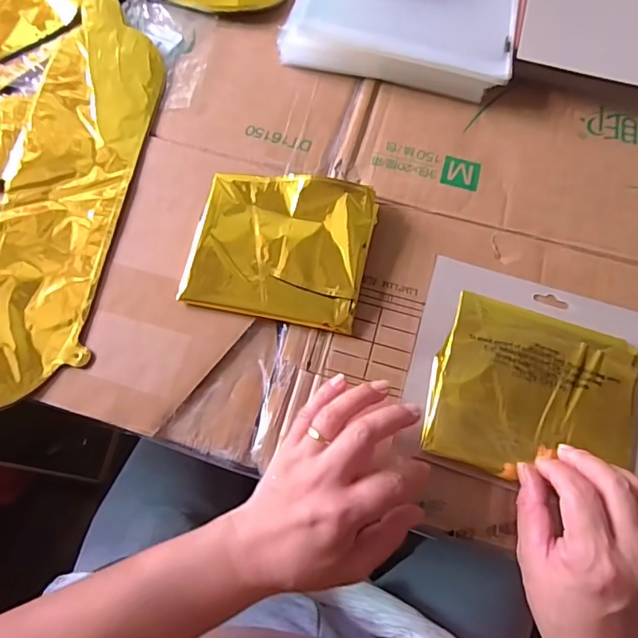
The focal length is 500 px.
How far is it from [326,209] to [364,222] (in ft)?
0.111

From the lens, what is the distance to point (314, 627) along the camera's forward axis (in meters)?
0.431

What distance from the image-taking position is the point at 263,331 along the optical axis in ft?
1.313

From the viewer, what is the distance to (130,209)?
0.435m

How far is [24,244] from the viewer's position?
420 mm

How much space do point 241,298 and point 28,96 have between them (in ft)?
1.016

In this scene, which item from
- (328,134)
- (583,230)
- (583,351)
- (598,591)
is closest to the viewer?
(598,591)

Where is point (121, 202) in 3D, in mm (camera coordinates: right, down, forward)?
(-174, -104, 438)

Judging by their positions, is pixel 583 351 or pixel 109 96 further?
pixel 109 96

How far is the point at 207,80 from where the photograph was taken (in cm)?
49.6

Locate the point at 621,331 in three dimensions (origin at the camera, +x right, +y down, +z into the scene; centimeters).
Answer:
(24.3, 0.9, 39.8)

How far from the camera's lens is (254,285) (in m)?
0.404

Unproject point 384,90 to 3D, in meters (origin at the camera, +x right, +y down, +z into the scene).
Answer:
(0.066, -0.232, 0.496)

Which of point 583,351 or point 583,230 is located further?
point 583,230

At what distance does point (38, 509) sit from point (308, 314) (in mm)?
1406

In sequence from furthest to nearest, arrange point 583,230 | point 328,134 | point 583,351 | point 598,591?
1. point 328,134
2. point 583,230
3. point 583,351
4. point 598,591

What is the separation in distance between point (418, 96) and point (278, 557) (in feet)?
1.416

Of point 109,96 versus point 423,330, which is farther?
point 109,96

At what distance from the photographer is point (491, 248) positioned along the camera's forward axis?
42.5 centimetres

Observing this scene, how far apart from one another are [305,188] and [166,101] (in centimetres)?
18.4

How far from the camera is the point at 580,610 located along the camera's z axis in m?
0.283

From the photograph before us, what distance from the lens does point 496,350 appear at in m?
0.381

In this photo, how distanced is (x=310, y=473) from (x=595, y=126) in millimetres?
433
